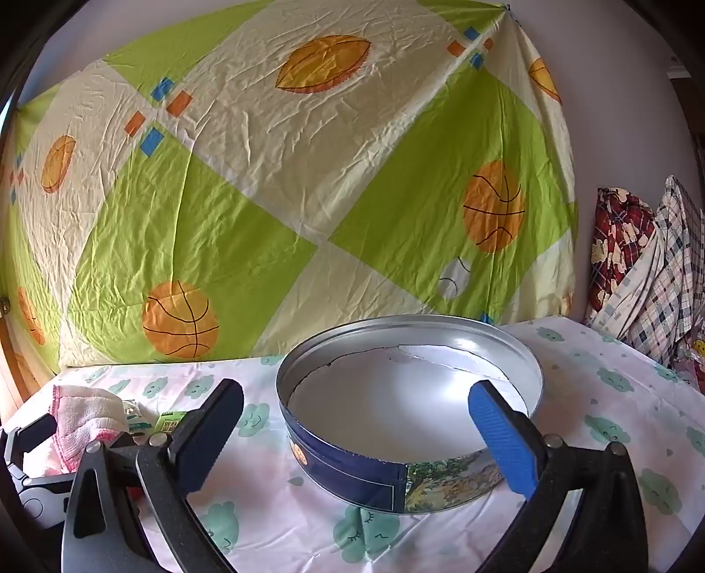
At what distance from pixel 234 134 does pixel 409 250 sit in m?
0.321

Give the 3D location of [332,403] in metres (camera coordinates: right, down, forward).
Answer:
(-0.026, 0.115, 0.294)

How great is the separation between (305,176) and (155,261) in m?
0.261

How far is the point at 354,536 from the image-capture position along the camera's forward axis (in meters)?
0.139

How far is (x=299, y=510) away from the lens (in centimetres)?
16.3

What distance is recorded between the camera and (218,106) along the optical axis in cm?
27.9

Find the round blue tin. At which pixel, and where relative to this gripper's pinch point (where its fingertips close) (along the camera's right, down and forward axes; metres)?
(353,476), offset (-0.003, 0.078, 0.024)

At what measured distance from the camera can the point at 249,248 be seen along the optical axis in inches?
13.93

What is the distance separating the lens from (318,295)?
41.5 cm

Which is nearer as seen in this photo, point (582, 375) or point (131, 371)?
point (582, 375)

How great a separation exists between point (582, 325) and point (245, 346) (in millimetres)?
640

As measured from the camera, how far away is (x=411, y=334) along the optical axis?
1.291 feet

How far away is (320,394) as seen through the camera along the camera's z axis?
0.307 meters

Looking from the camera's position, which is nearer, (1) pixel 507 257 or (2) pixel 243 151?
(2) pixel 243 151

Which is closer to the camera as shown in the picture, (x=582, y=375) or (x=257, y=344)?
(x=582, y=375)

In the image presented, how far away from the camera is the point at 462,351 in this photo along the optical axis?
0.359 meters

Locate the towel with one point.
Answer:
(84, 414)

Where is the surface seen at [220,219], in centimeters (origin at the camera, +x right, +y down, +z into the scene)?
(-18.8, -11.7, 33.0)

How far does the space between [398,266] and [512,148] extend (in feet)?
1.028
